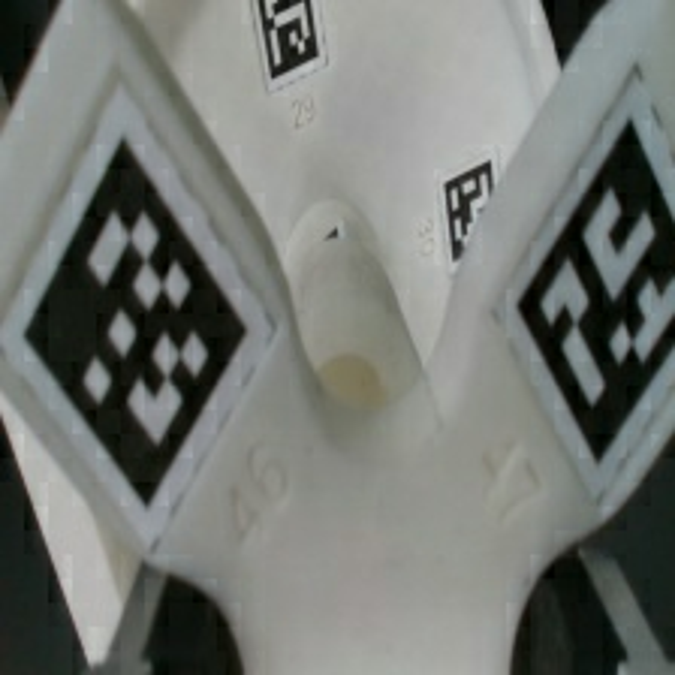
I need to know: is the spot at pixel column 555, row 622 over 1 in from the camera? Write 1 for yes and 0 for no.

1

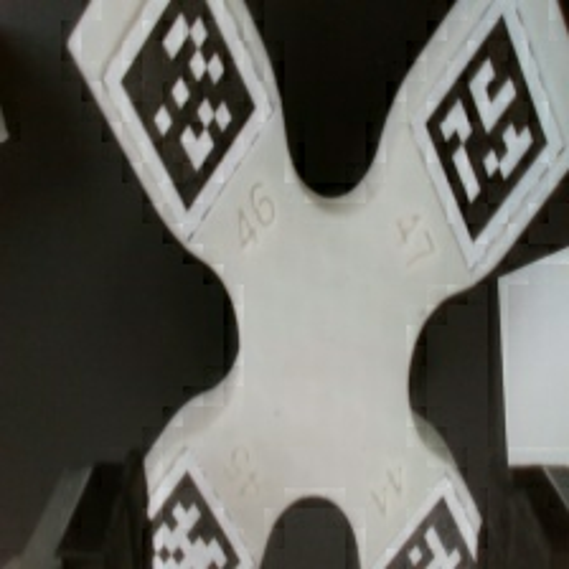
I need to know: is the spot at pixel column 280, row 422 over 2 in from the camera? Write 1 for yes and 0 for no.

1

